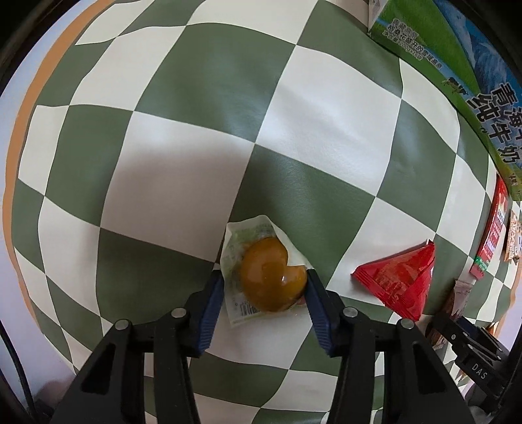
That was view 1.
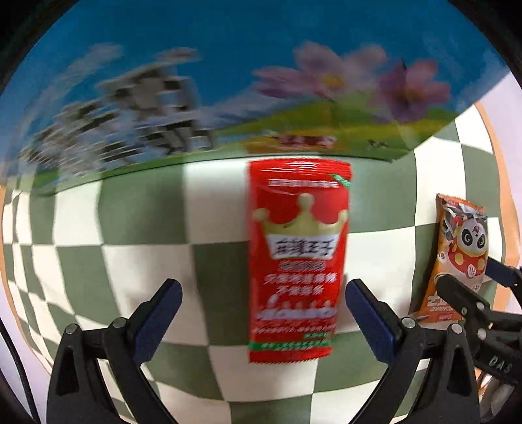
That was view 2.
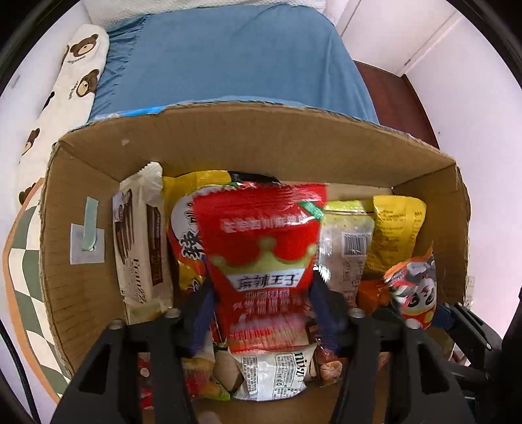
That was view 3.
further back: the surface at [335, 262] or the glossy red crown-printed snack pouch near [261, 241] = surface at [335, 262]
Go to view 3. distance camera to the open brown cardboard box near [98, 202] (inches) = 4.9
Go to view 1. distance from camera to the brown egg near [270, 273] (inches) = 4.0
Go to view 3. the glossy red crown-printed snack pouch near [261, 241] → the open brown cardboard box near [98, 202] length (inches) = 5.6
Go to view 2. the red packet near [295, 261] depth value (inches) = 3.9
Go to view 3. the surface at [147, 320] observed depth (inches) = 4.2
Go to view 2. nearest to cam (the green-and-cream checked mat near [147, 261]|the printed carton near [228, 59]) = printed carton
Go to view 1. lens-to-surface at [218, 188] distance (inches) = 4.3
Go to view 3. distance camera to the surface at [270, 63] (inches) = 22.9
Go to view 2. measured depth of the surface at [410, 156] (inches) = 4.3
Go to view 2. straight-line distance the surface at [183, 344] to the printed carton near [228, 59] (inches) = 6.3
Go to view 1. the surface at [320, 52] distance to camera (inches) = 3.9
